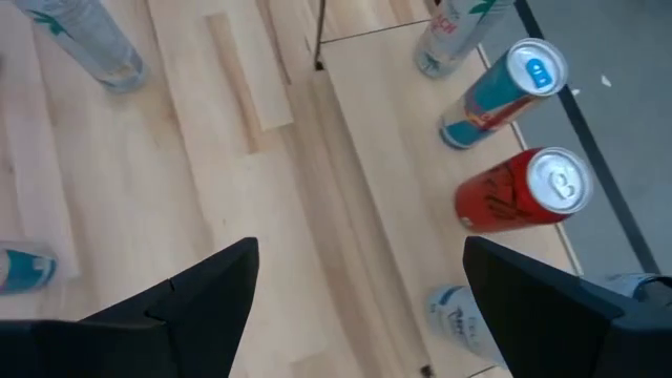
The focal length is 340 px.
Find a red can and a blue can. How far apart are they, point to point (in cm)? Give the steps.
Red can: pixel (532, 189), depth: about 26.5 cm
Blue can: pixel (523, 79), depth: about 27.2 cm
Difference in the image plane: about 8.9 cm
Depth difference = 27.2 - 26.5 = 0.7 cm
Total distance = sqrt(difference in the image plane^2 + depth difference^2) = sqrt(8.9^2 + 0.7^2) = 8.9 cm
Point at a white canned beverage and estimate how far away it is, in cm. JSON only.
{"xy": [76, 20], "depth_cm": 29.8}
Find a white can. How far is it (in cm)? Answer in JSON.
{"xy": [456, 320], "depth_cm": 28.9}
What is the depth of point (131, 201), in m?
0.39
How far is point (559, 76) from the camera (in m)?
0.28
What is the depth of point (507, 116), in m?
0.31
